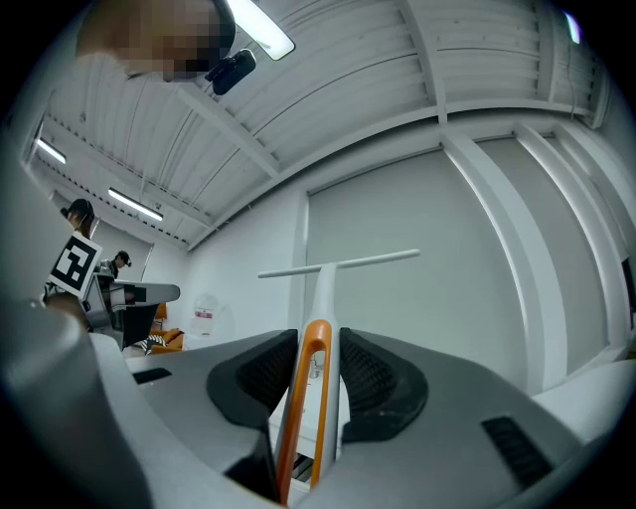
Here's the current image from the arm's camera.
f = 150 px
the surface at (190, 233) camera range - 2.94 m
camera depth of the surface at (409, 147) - 1.15 m
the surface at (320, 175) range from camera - 1.54 m
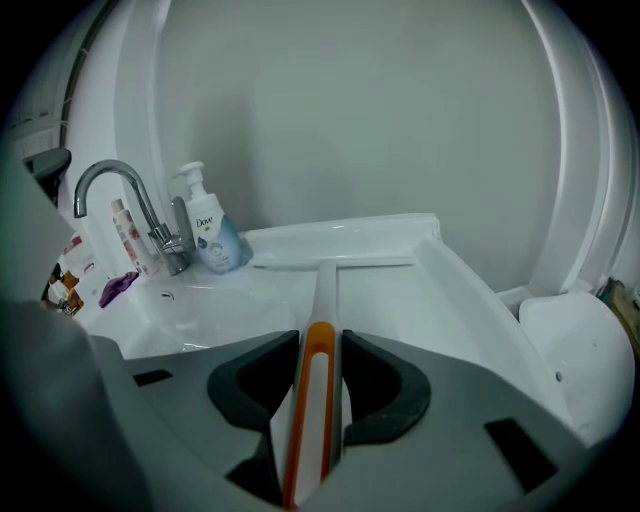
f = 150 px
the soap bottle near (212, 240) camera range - 0.18 m
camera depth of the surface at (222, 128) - 0.27 m
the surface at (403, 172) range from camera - 0.28 m
